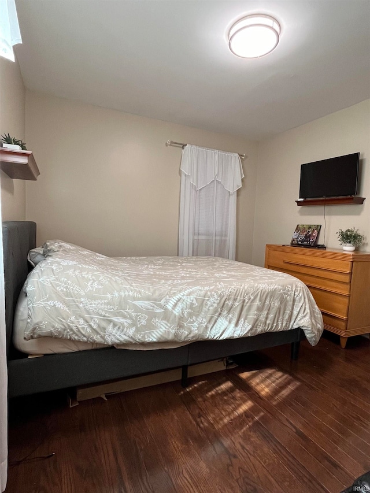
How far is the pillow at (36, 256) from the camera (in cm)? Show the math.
Edges: (28, 261), (43, 248)
Physical size ≈ 14.4 cm
Apparent size = √((43 - 28)² + (261 - 248)²) = 20 px
Focal length ≈ 260 px
Depth = focal length × physical size / apparent size = 260 × 14.4 / 20 = 187.2 cm
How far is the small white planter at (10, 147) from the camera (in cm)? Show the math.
Edges: (2, 145), (21, 148)
Physical size ≈ 11.9 cm
Apparent size = √((21 - 2)² + (148 - 145)²) = 19 px
Depth = focal length × physical size / apparent size = 260 × 11.9 / 19 = 162.8 cm
